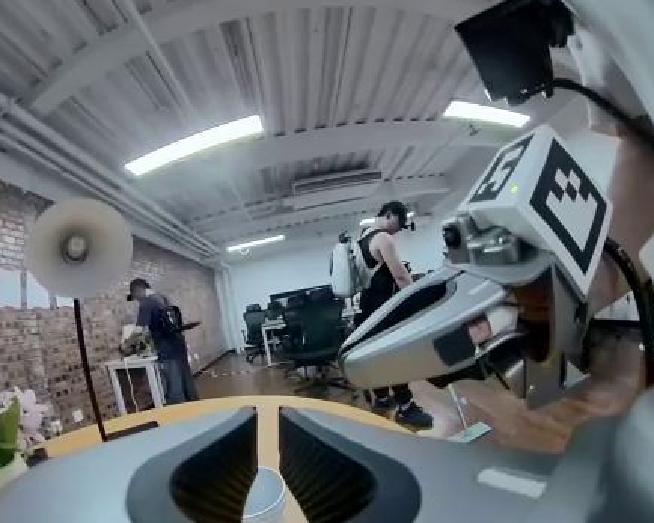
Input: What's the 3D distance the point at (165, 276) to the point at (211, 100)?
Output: Around 255 centimeters, point to point.
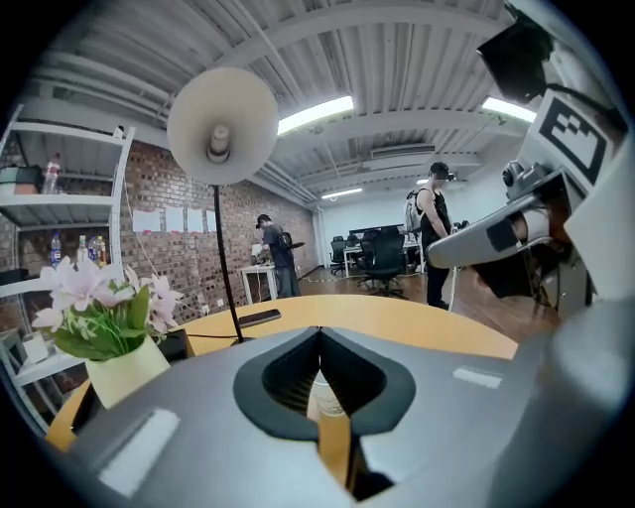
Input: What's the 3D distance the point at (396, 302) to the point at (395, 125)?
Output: Around 259 centimeters, point to point.
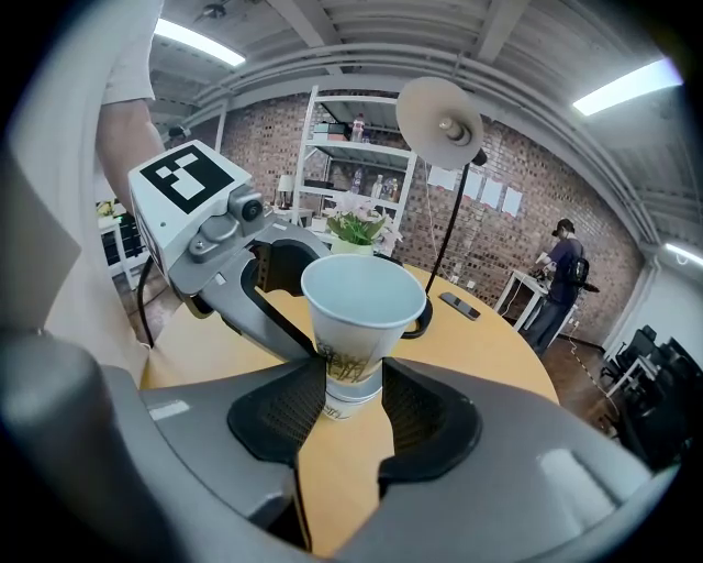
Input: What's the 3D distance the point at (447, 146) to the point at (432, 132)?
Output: Around 4 centimeters, point to point.
